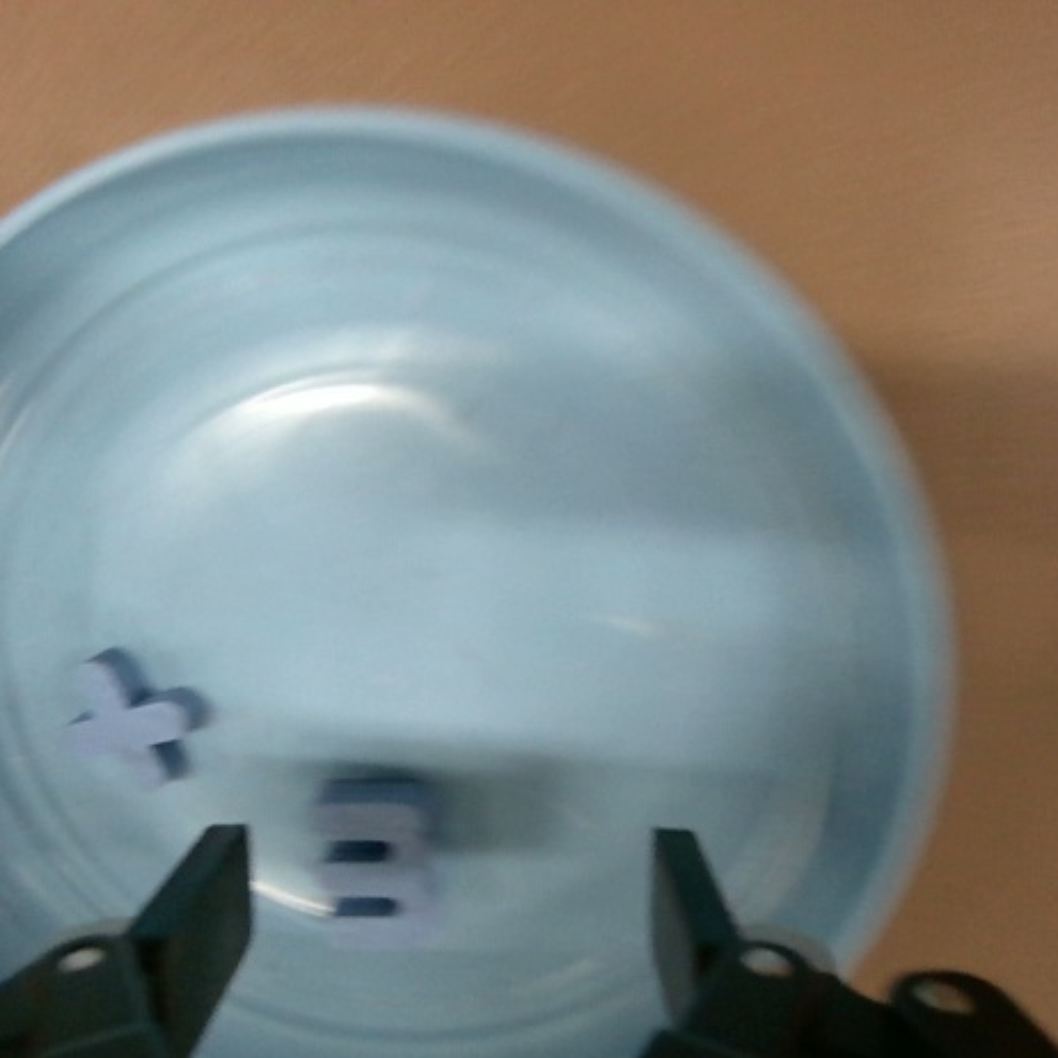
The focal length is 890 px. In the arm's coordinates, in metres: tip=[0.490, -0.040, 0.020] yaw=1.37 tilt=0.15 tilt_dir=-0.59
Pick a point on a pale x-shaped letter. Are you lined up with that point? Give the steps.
Pale x-shaped letter: pixel (131, 727)
Spot straight below the gripper: (460, 832)
Gap right in the image ≈ -0.065 m
Gap up in the image ≈ 0.027 m
Image right, in the arm's axes = (cos(yaw), sin(yaw)) = (cos(1.37), sin(1.37)) = (0.199, 0.980)
Image up, in the arm's axes = (-sin(yaw), cos(yaw)) = (-0.980, 0.199)
Move = gap right × image right + gap up × image up = -0.065 × (0.199, 0.980) + 0.027 × (-0.980, 0.199) = (-0.039, -0.058) m
Goal = tip + move = (0.490, -0.040) + (-0.039, -0.058) = (0.451, -0.098) m
Distance to move = √((-0.039)² + (-0.058)²) = 0.070 m
Lined up (within 0.02 m)? 0.070 ≥ 0.02, so no
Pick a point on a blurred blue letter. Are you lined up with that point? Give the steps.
Blurred blue letter: pixel (379, 843)
Spot straight below the gripper: (460, 832)
Gap right in the image ≈ -0.017 m
Gap up in the image ≈ -0.001 m
Image right, in the arm's axes = (cos(yaw), sin(yaw)) = (cos(1.37), sin(1.37)) = (0.199, 0.980)
Image up, in the arm's axes = (-sin(yaw), cos(yaw)) = (-0.980, 0.199)
Move = gap right × image right + gap up × image up = -0.017 × (0.199, 0.980) + (-0.001) × (-0.980, 0.199) = (-0.002, -0.017) m
Goal = tip + move = (0.490, -0.040) + (-0.002, -0.017) = (0.488, -0.057) m
Distance to move = √((-0.002)² + (-0.017)²) = 0.017 m
Lined up (within 0.02 m)? 0.017 < 0.02, so yes
